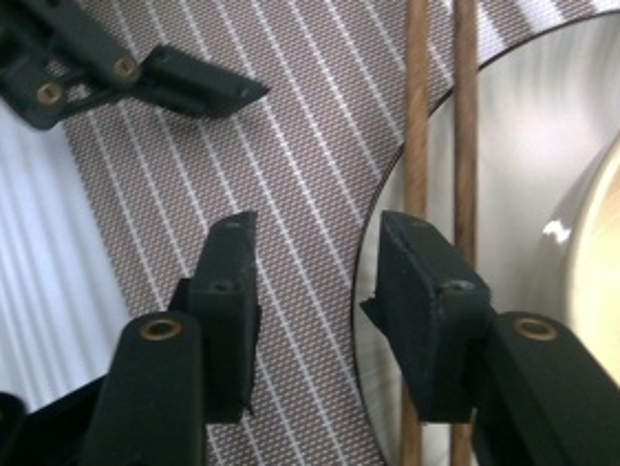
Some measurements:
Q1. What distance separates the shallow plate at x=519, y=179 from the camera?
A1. It's about 0.159 metres away.

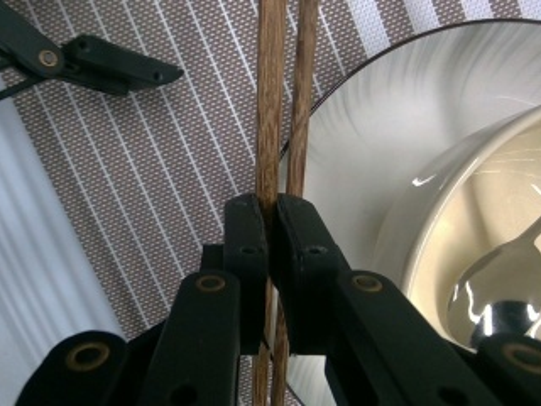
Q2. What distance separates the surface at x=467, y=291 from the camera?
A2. It's about 0.145 metres away.

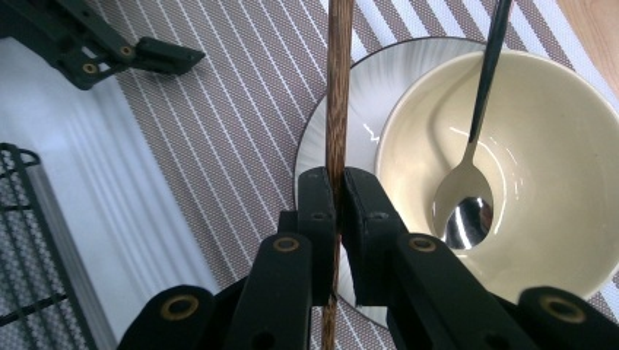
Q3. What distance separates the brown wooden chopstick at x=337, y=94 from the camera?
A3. It's about 0.091 metres away.

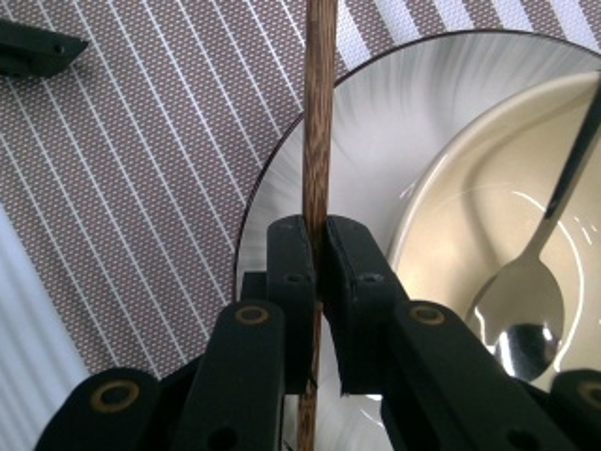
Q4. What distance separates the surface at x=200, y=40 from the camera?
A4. It's about 0.166 metres away.

